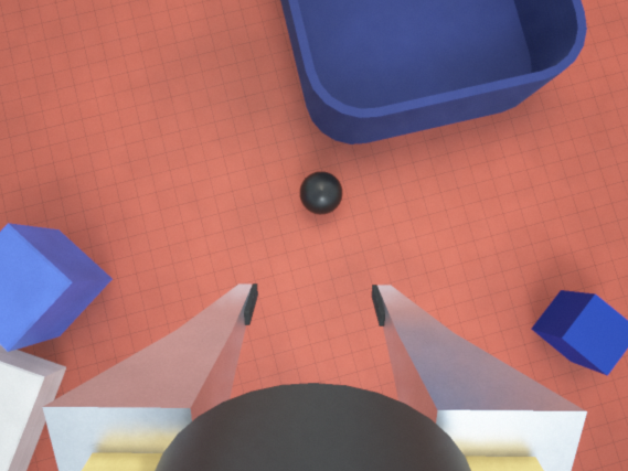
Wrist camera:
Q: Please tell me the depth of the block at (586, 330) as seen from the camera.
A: around 8.9 inches
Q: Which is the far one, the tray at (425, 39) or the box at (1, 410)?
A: the tray
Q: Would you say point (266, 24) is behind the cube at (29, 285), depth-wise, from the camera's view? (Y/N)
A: Y
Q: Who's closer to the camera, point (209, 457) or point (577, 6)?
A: point (209, 457)
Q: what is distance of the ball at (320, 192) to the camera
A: around 9.2 inches
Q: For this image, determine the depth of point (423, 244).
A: around 10.2 inches
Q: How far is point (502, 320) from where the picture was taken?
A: around 10.1 inches
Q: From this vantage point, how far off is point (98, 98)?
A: around 10.3 inches
